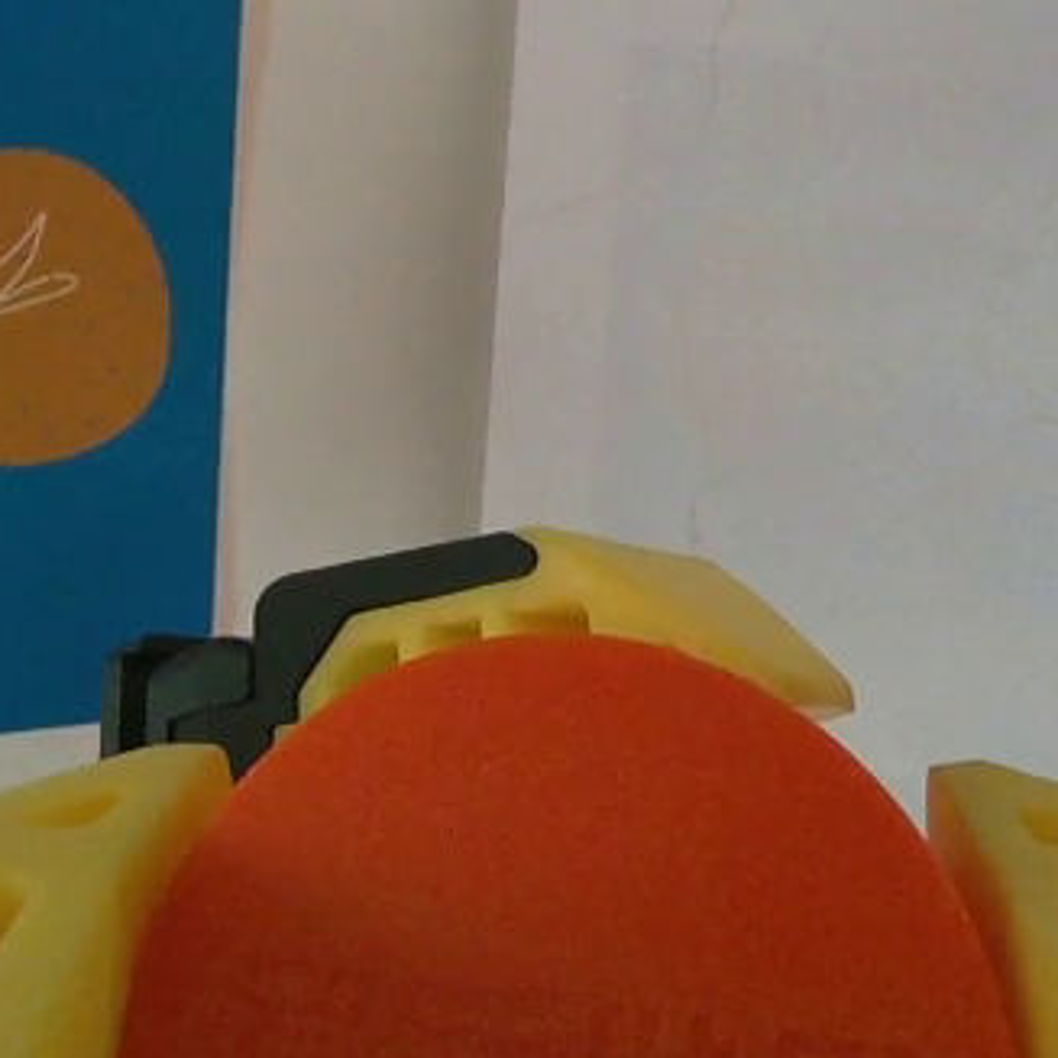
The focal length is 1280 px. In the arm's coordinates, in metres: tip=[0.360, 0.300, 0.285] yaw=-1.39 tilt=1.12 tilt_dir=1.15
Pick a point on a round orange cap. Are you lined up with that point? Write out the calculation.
Round orange cap: pixel (567, 914)
Spot straight below the gripper: right of the image
Offset right in the image ≈ 0.020 m, after correcting for the viewing angle (in raw pixels, the point is left of the landing spot)
Offset up in the image ≈ 0.000 m
Image right, in the arm's axes = (cos(yaw), sin(yaw)) = (cos(-1.39), sin(-1.39)) = (0.180, -0.984)
Image up, in the arm's axes = (-sin(yaw), cos(yaw)) = (0.984, 0.180)
Move = offset right × image right + offset up × image up = 0.020 × (0.180, -0.984) + 0.000 × (0.984, 0.180) = (0.004, -0.020) m
New position = tip + move = (0.360, 0.300) + (0.004, -0.020) = (0.364, 0.280) m
Length of the move = √(0.004² + (-0.020)²) = 0.02040 m
Lined up (within 0.02 m)? 0.02040 ≥ 0.02, so no
